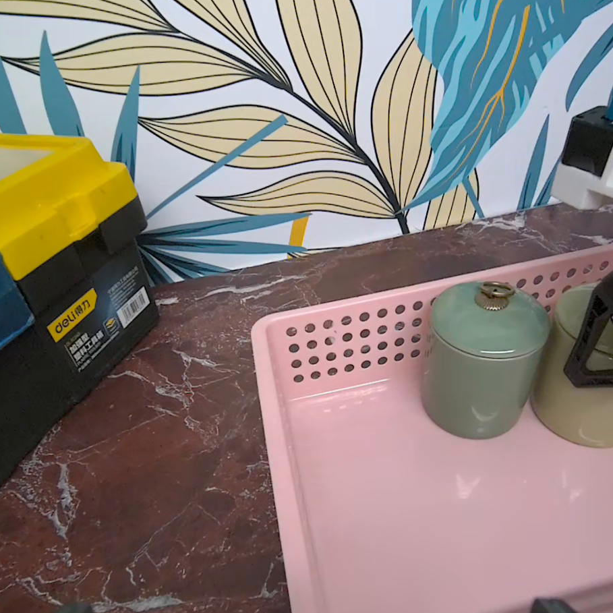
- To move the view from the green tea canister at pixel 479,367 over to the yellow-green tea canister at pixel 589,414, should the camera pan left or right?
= right
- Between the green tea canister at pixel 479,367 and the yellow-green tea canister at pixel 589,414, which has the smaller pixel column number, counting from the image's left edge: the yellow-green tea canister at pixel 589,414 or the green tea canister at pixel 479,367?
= the green tea canister
